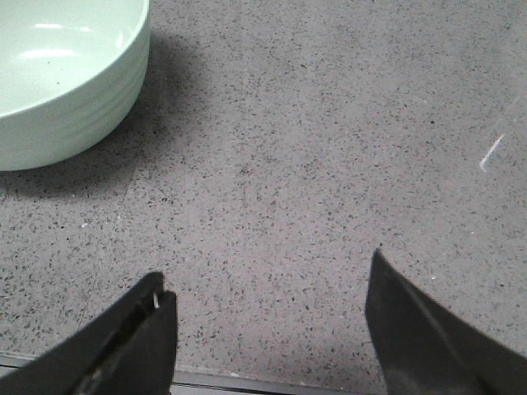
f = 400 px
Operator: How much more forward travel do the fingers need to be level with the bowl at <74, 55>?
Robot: Roughly 27.0 centimeters
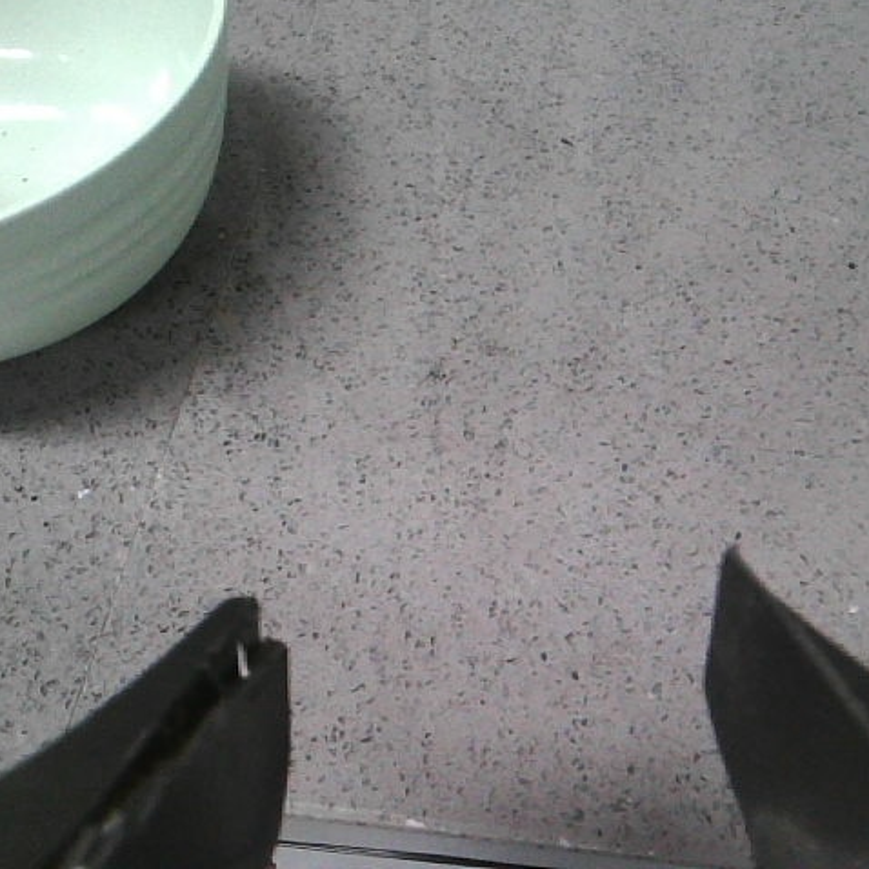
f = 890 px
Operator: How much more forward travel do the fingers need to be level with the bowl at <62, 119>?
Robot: Roughly 27.0 centimeters
